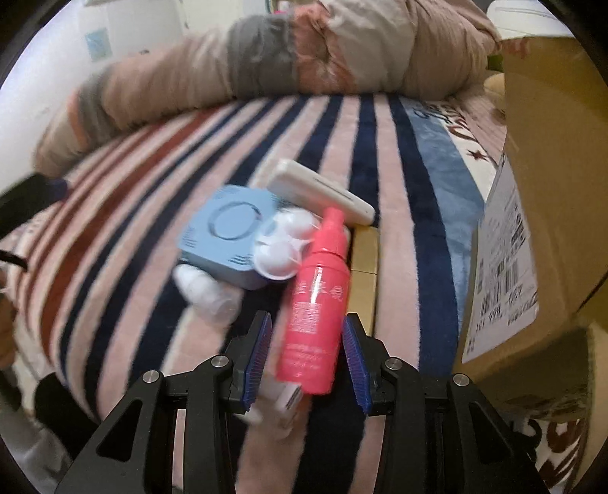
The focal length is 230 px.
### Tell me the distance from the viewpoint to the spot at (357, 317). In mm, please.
It's roughly 111 millimetres from the lens.

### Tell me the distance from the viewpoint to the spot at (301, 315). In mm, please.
It's roughly 124 millimetres from the lens.

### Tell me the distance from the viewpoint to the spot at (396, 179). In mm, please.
It's roughly 231 millimetres from the lens.

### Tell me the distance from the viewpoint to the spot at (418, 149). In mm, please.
It's roughly 271 millimetres from the lens.

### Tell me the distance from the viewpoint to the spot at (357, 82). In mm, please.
It's roughly 392 millimetres from the lens.

